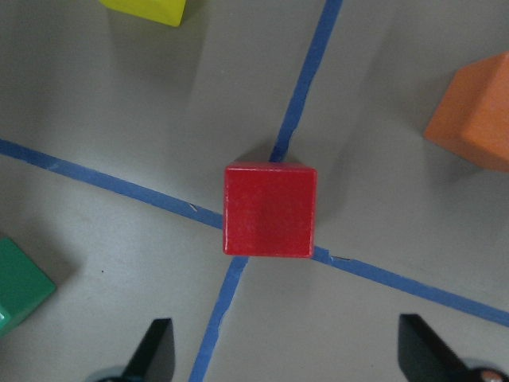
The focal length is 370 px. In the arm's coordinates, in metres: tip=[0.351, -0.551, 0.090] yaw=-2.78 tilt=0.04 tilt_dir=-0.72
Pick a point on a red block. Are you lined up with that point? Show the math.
Red block: pixel (269, 196)
Going straight down, the gripper lands at: (276, 265)
Gap right in the image ≈ -0.005 m
Gap up in the image ≈ 0.051 m
Image right, in the arm's axes = (cos(yaw), sin(yaw)) = (cos(-2.78), sin(-2.78)) = (-0.935, -0.354)
Image up, in the arm's axes = (-sin(yaw), cos(yaw)) = (0.354, -0.935)
Move = gap right * image right + gap up * image up = -0.005 * (-0.935, -0.354) + 0.051 * (0.354, -0.935) = (0.023, -0.046) m
New position = tip + move = (0.351, -0.551) + (0.023, -0.046) = (0.374, -0.597) m
Distance to move = sqrt(0.023^2 + (-0.046)^2) = 0.051 m
Lined up (within 0.02 m)? 0.051 >= 0.02, so no
